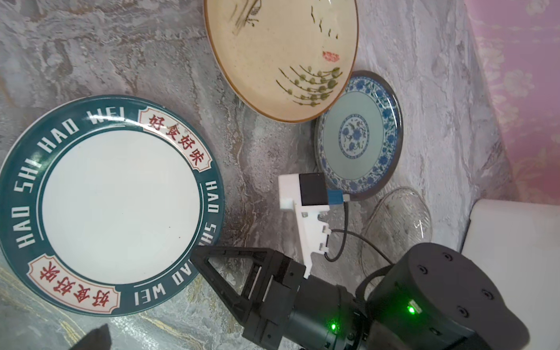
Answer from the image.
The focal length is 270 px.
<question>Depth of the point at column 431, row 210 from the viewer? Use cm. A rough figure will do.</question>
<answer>~49 centimeters</answer>
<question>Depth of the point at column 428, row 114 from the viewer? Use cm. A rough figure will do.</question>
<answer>~46 centimeters</answer>
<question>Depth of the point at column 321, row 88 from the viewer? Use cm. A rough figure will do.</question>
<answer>~32 centimeters</answer>
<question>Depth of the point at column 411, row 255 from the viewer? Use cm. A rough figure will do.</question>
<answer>~19 centimeters</answer>
